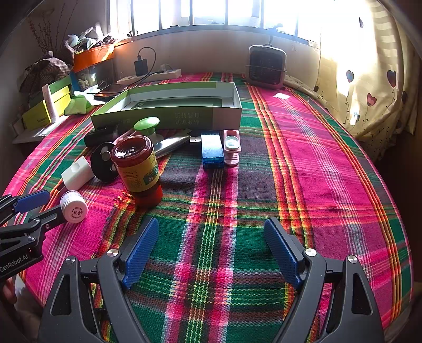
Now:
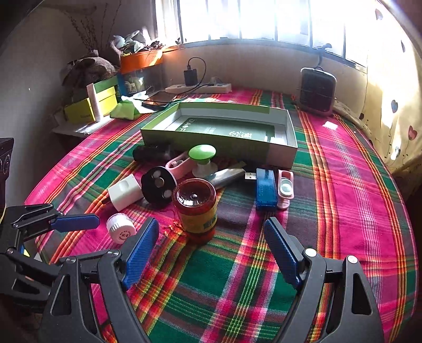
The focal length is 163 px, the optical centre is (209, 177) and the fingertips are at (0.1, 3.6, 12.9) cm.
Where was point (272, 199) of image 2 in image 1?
[219, 155]
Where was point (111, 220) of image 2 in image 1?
[63, 197]
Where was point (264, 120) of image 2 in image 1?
[211, 95]
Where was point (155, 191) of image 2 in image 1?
[103, 166]
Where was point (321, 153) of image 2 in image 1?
[271, 117]
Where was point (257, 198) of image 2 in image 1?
[203, 157]
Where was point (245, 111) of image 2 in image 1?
[192, 88]
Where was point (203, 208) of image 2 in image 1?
[139, 157]
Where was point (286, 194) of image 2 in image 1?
[232, 148]
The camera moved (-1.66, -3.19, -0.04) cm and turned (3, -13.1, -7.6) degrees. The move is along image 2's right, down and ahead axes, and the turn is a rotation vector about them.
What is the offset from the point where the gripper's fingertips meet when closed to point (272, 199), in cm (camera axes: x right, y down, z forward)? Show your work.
Same point in image 1: (219, 155)
Lens distortion: small
Corrected for the turn = (219, 155) rotated by (-3, 13.1, 7.6) degrees = (260, 167)
Parallax in y = 167 - 199 = -32 px
Pixels from centre = 167 - 177 = -10 px
Depth = (focal length · move down - pixels from centre · move ahead) / parallax = (163 · (-3.19) - (-10) · (-0.04)) / (-32) = (-519.97 - 0.4) / (-32) = -520.37 / (-32) = 16.3 cm
Right of the camera ≈ 6.7 cm
Down from the camera ≈ 2.3 cm
Offset = (right, down, depth) - fingertips = (6.7, 2.3, 16.3) - (0.1, 3.6, 12.9) = (6.6, -1.3, 3.4) cm
Between the fingers? no
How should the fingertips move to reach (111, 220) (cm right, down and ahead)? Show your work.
Same point in image 1: (63, 197)
Lens distortion: too large to triangulate
Depth ≈ 13.1 cm
Right of the camera ≈ -9.4 cm
Down from the camera ≈ 4.1 cm
Offset = (right, down, depth) - fingertips = (-9.4, 4.1, 13.1) - (0.1, 3.6, 12.9) = (-9.5, 0.5, 0.2) cm
Between the fingers? no
